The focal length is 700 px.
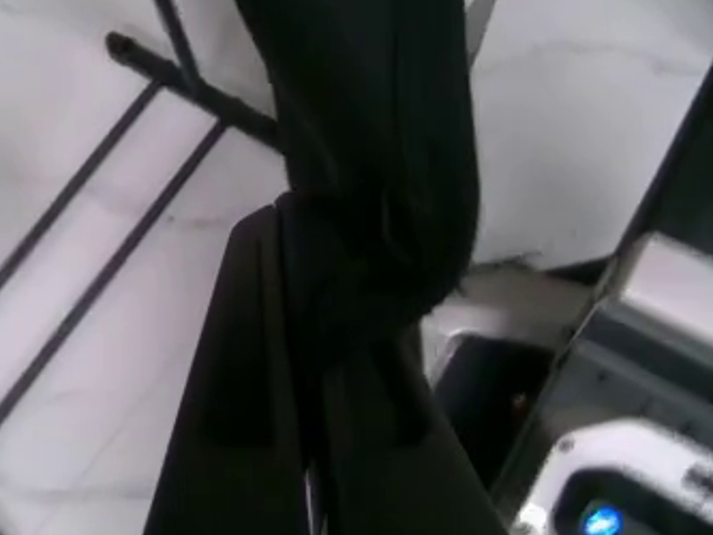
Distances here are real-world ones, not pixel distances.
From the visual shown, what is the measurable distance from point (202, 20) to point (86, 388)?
62.7 cm

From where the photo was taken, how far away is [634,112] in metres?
1.058

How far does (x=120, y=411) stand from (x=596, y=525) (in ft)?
2.156

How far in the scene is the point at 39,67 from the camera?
1.095 meters

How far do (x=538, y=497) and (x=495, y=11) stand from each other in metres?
0.858

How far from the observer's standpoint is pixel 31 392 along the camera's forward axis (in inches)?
36.40

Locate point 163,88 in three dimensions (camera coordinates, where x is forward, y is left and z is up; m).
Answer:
(1.077, 0.310, 0.287)

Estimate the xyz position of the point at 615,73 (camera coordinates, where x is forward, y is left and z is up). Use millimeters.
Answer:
(1079, -363, 279)

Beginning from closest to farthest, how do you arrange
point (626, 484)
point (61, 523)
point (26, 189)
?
1. point (626, 484)
2. point (61, 523)
3. point (26, 189)

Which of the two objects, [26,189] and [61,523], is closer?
[61,523]

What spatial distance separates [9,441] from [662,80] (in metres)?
1.054

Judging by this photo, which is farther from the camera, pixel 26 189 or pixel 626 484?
pixel 26 189

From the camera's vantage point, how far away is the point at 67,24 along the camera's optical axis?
3.683ft

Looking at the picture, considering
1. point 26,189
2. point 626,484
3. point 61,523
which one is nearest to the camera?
point 626,484

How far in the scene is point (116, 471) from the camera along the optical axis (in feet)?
2.943

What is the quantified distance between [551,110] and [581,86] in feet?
0.187

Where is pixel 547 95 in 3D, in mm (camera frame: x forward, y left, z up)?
(1069, -267, 250)

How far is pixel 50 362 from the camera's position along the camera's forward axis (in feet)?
3.079

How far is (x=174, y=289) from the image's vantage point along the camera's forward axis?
3.200 ft

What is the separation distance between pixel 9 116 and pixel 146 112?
0.238m

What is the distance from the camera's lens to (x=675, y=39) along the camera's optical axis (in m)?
1.095

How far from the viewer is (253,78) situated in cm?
108.7
